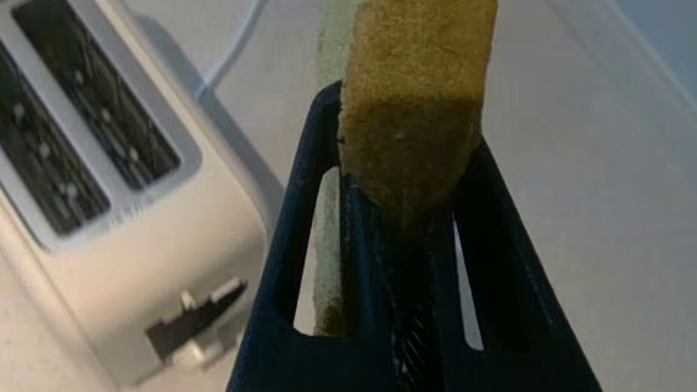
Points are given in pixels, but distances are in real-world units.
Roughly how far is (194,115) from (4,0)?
5.02 inches

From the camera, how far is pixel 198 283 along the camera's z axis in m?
0.40

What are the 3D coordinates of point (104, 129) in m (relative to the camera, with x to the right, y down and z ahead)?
(-0.128, -0.035, 0.406)

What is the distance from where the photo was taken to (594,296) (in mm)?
606

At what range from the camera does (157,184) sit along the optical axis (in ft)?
1.31

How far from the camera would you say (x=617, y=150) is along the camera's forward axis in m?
0.66

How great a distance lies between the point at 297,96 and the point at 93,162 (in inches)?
9.47

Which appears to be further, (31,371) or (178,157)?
(31,371)

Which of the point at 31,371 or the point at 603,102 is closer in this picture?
the point at 31,371

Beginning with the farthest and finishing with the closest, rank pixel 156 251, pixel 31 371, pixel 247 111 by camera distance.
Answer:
pixel 247 111
pixel 31 371
pixel 156 251

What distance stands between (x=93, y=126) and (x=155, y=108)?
0.110 feet

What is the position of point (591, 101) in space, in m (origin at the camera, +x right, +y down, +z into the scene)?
(0.204, -0.081, 0.668)

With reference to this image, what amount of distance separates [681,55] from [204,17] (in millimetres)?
379

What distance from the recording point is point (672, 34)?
61.8 cm

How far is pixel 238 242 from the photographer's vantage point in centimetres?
40.1

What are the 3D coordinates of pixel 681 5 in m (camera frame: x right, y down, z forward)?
(0.252, -0.145, 0.597)

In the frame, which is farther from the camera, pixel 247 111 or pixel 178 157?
pixel 247 111

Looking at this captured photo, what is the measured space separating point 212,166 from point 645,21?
1.321ft

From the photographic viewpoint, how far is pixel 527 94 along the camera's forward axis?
0.66m

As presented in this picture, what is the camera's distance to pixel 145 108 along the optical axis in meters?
0.41

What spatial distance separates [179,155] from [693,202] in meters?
0.44

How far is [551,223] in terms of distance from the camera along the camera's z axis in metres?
0.62

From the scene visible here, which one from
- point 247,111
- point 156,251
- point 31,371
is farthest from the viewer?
point 247,111
